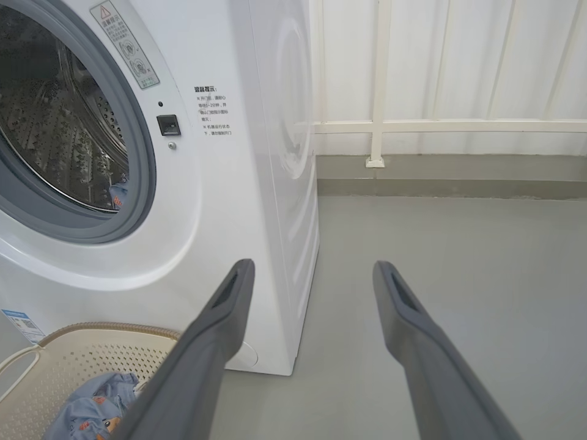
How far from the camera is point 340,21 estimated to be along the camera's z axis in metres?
0.921

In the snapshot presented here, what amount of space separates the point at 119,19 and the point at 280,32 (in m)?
0.178

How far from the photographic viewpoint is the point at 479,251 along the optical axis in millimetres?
768

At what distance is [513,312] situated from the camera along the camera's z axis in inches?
23.44

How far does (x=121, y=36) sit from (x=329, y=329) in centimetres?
57.5

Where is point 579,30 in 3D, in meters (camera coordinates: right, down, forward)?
(0.854, -0.567, 0.808)

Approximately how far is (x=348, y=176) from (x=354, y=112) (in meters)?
0.228

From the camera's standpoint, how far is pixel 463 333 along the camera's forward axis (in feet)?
1.870

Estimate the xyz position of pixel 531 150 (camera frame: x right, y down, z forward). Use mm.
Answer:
(920, -270, 1095)

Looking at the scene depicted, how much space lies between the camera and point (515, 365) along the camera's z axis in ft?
1.640

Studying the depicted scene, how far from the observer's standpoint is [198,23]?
25.5 cm

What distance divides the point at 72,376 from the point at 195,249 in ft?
1.279

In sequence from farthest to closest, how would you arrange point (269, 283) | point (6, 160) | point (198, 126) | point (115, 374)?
point (115, 374) → point (6, 160) → point (269, 283) → point (198, 126)

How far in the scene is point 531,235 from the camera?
801 millimetres

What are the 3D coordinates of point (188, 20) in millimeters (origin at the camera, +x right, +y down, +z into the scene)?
(-90, -171, 255)

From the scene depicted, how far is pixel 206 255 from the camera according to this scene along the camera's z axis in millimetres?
397

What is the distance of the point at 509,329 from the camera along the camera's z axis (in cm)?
56.2

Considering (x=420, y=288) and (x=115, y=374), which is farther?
(x=420, y=288)

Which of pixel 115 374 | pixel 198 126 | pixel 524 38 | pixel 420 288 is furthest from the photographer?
pixel 524 38

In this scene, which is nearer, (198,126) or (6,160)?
(198,126)

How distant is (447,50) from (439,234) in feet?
1.902

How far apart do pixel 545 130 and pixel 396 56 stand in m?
0.560
